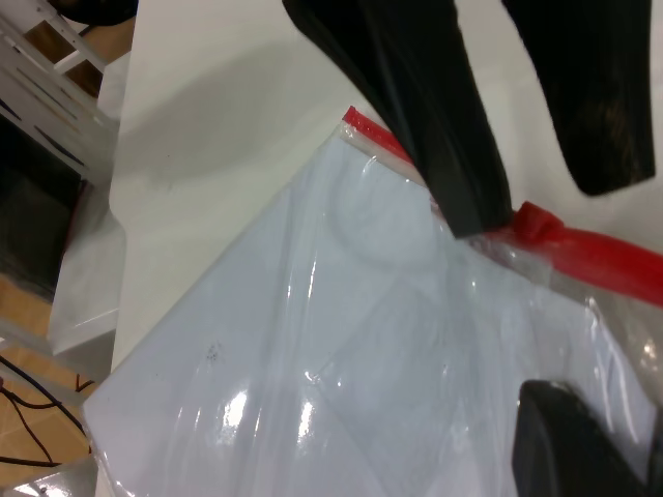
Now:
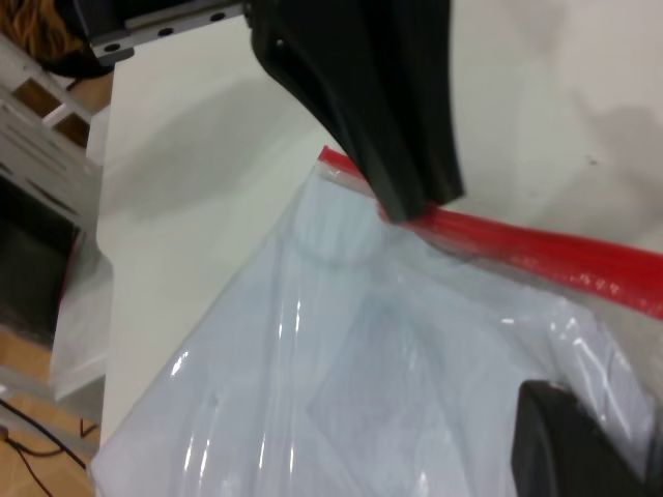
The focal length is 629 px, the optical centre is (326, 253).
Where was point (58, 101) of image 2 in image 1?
[71, 47]
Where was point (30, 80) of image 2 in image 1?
[43, 23]
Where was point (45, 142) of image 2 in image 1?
[56, 89]
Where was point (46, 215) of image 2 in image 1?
[52, 165]
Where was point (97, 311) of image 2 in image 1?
[100, 267]
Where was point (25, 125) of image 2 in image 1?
[36, 70]
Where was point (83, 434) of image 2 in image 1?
[78, 389]
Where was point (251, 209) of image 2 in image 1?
[277, 182]
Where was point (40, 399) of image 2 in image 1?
[38, 352]
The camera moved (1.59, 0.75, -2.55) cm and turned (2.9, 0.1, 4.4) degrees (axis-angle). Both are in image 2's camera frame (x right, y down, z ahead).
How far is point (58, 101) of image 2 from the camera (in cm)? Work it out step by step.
Match in image 1: (71, 47)
Lens distortion: small
Without the rotation = (71, 47) rotated by (-2.9, -0.1, -4.4) degrees = (60, 101)
Disparity in x = 60 - 58 = 2 px, too small to triangulate
Depth ≈ 136.0 cm
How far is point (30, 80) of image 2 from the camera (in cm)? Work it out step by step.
Match in image 1: (43, 23)
Lens distortion: small
Without the rotation = (43, 23) rotated by (-2.9, -0.1, -4.4) degrees = (31, 80)
Disparity in x = 31 - 30 = 1 px, too small to triangulate
Depth ≈ 131.1 cm
